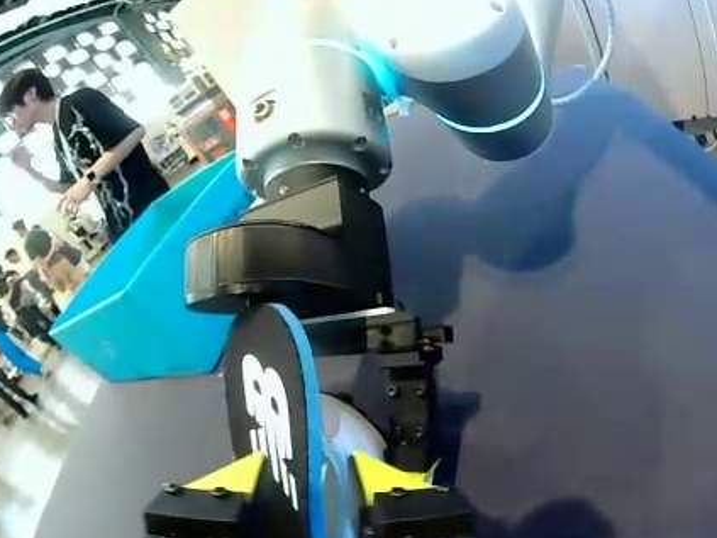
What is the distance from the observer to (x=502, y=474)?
0.176 metres

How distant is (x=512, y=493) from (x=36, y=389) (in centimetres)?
540.1

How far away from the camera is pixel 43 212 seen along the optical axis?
350.6cm

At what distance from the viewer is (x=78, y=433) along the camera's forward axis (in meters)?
0.413

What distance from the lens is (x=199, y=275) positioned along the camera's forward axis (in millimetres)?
132

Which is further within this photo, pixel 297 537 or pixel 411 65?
pixel 411 65

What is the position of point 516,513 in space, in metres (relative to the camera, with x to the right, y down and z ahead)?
(0.095, 0.131, 0.154)

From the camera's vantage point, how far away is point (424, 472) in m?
0.147

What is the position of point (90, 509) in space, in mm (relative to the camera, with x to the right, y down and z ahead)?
(-326, 291, 273)

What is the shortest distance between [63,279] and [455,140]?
4.637 m

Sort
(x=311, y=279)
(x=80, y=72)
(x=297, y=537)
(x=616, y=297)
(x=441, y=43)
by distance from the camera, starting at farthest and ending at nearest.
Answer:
1. (x=80, y=72)
2. (x=616, y=297)
3. (x=441, y=43)
4. (x=311, y=279)
5. (x=297, y=537)

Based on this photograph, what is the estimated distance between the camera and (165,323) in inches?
12.88

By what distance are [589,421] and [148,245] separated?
739mm

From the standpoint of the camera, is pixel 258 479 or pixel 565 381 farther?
pixel 565 381

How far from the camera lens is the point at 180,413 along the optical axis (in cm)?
34.3

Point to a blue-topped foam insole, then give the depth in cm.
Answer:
[273,411], 10.6 cm

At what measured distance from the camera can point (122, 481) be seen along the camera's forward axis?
11.57 inches

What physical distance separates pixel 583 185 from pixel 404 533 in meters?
0.384
